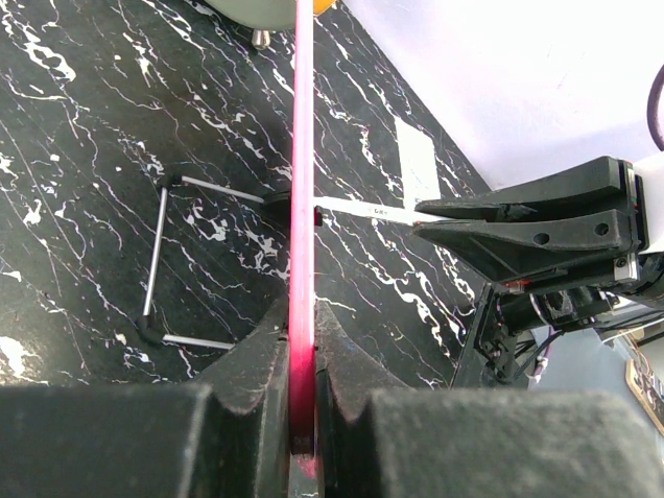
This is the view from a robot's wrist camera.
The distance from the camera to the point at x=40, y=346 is 0.287 m.
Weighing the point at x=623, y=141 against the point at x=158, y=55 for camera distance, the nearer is the point at x=158, y=55.
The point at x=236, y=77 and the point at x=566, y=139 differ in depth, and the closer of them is the point at x=236, y=77.
